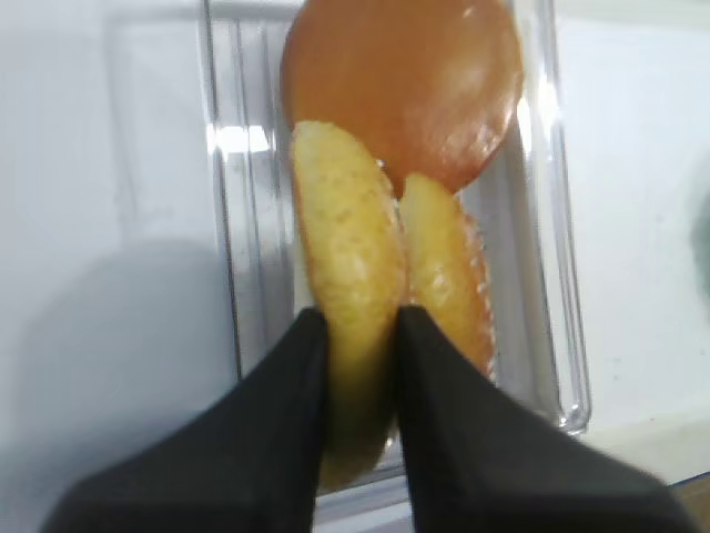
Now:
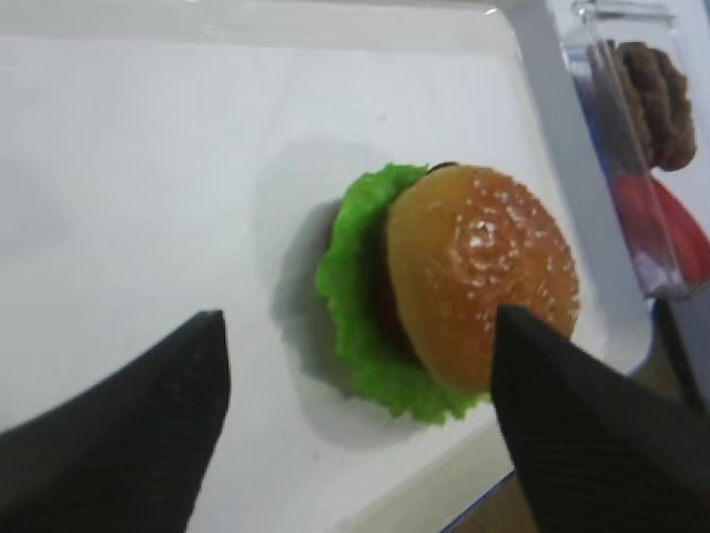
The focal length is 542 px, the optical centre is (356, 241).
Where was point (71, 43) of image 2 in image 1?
[618, 45]
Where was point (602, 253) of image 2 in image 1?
out of view
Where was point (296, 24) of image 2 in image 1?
out of view
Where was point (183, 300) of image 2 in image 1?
[658, 219]
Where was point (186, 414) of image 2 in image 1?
on the gripper
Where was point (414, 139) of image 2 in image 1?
out of view
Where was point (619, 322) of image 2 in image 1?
out of view
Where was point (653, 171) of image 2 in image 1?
out of view
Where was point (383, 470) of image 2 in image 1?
out of view
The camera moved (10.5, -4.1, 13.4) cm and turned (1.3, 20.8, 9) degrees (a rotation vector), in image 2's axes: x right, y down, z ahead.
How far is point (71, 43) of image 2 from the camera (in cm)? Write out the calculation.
Match in image 1: (618, 45)
Lens distortion: small
Corrected for the turn = (618, 45) rotated by (-1.3, -20.8, -9) degrees = (374, 55)
Disparity in x = 374 - 71 = 303 px
Pixels from centre = 374 - 356 = 18 px
Depth = (focal length * move right - pixels from centre * move ahead) / disparity = (542 * 10.5 - 18 * 13.4) / 303 = (5691 - 241.2) / 303 = 5449.8 / 303 = 18.0 cm
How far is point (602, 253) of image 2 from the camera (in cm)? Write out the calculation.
Match in image 1: out of view, so can't triangulate
Depth ≈ 35.7 cm
